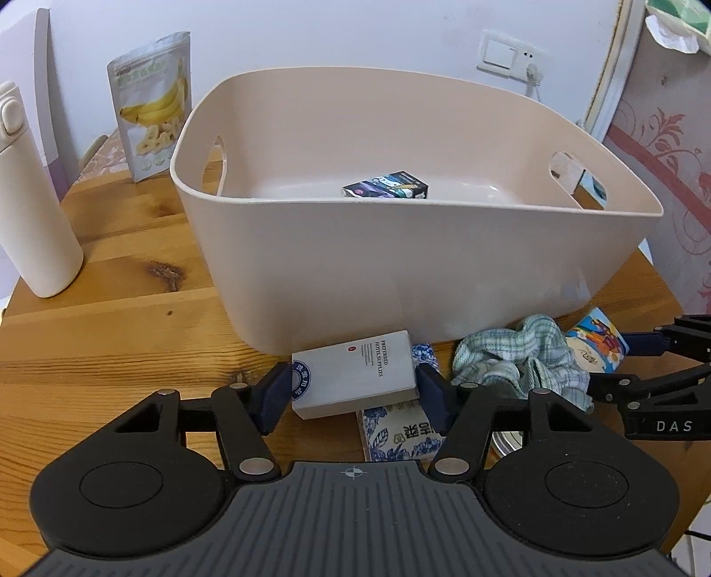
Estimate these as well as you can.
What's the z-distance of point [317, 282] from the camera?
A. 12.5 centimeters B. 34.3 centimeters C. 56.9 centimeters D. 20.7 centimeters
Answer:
A. 12.5 centimeters
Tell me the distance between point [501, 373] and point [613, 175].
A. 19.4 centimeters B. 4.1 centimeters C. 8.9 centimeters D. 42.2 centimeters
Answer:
A. 19.4 centimeters
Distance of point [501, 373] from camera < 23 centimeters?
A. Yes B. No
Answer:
A. Yes
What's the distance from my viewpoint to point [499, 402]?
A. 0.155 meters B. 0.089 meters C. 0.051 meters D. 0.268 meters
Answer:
B. 0.089 meters
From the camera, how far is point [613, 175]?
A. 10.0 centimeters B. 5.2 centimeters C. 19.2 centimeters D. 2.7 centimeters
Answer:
C. 19.2 centimeters
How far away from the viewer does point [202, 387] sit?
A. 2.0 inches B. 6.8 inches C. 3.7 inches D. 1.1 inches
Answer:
B. 6.8 inches
